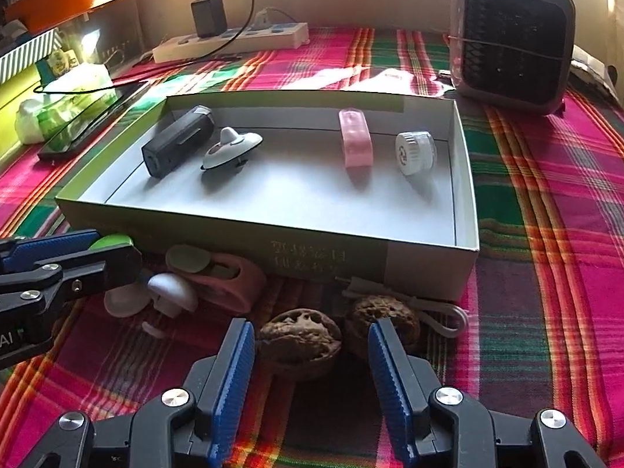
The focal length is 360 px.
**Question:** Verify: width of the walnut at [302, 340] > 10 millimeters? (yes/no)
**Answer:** Yes.

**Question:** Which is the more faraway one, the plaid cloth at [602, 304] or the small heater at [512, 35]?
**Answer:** The small heater.

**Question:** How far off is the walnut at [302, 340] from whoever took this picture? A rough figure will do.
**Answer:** 124 millimeters.

